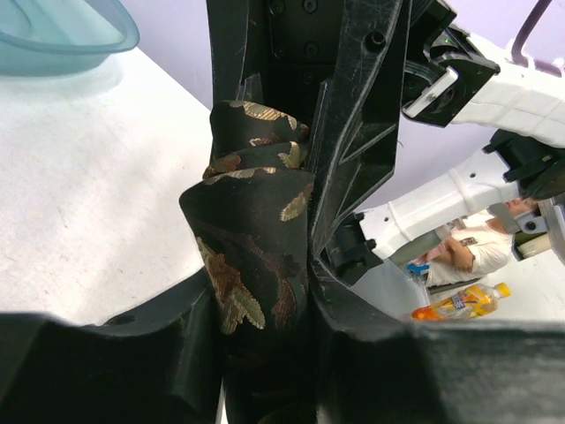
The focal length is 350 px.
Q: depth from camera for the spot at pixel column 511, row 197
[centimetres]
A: 42.1 cm
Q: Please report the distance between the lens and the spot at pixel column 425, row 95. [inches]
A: 9.4 in
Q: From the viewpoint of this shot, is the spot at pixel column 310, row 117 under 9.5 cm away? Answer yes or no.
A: no
